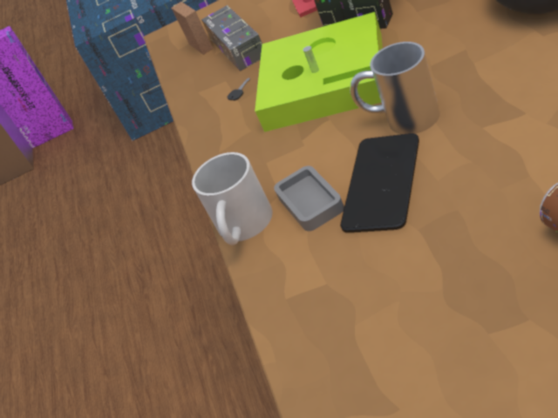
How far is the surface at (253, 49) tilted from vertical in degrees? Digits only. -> 0
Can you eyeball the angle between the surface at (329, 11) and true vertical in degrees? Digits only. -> 0
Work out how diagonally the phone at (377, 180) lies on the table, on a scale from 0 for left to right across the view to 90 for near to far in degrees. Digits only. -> 76
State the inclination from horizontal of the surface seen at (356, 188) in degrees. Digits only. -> 0
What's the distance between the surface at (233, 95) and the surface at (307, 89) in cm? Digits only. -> 16
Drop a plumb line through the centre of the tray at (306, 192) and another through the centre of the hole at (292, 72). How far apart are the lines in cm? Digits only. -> 24
